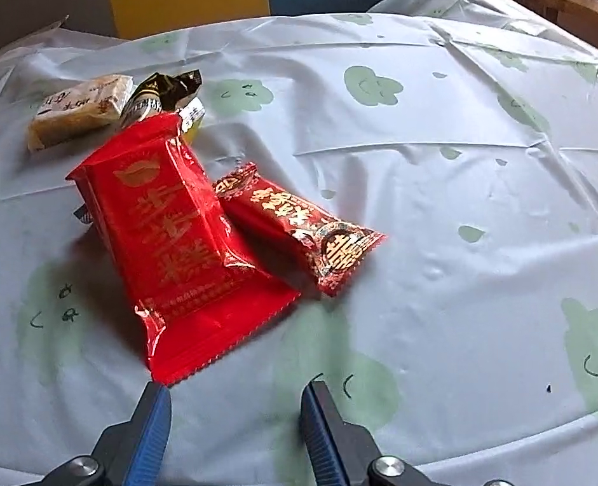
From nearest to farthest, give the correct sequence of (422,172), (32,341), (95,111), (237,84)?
(32,341) → (422,172) → (95,111) → (237,84)

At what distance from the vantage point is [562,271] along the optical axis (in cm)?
15.6

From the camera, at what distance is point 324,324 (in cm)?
14.2

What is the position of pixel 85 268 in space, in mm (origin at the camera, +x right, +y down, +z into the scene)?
(-99, 10, 163)

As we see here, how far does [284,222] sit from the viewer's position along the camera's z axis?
157 millimetres

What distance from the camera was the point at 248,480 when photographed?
0.338 ft

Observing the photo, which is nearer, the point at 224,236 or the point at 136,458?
the point at 136,458

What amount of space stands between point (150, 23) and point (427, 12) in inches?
24.66

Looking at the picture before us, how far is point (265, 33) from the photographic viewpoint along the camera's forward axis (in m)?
0.357

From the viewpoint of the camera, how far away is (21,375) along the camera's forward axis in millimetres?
124

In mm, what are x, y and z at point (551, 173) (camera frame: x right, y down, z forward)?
(159, -47, 205)

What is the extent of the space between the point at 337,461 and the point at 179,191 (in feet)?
0.382

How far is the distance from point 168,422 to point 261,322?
4.9 cm

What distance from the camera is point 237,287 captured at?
0.483ft

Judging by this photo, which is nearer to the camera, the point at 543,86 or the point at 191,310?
the point at 191,310

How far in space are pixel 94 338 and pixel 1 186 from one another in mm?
170

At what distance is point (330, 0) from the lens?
0.796m

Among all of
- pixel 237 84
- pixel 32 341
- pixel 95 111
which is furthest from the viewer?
pixel 237 84

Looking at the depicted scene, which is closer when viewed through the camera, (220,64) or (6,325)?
(6,325)

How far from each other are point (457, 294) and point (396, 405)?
55mm

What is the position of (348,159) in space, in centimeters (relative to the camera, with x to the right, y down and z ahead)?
(2.8, -4.6, 21.0)

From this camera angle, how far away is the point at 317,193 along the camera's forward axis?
0.629ft

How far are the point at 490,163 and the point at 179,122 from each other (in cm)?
17.3
